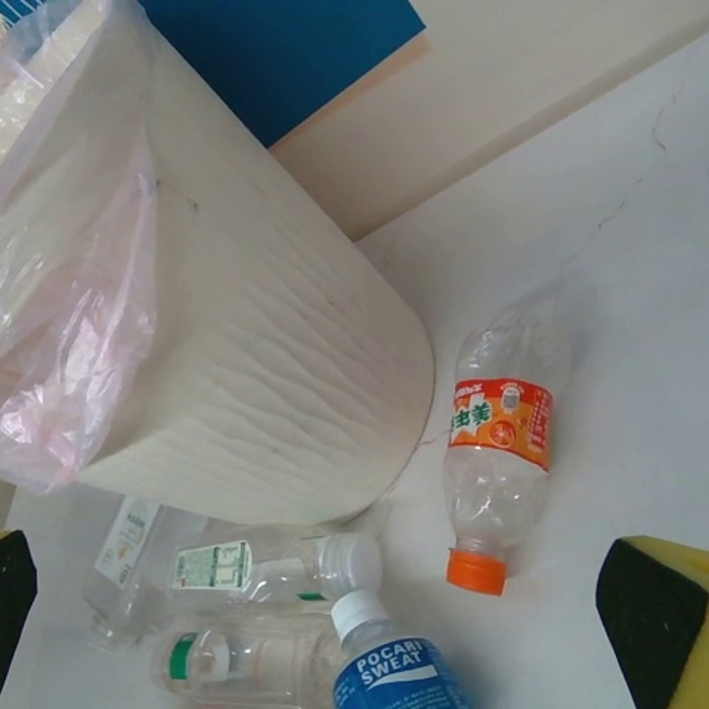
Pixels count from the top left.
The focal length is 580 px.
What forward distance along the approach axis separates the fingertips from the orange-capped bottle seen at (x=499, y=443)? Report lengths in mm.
184 millimeters
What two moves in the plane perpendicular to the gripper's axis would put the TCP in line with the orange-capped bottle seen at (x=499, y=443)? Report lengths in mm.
98 millimeters right, 107 millimeters down
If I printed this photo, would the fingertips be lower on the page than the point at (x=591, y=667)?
no
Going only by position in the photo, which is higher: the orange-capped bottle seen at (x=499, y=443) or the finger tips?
the orange-capped bottle seen at (x=499, y=443)
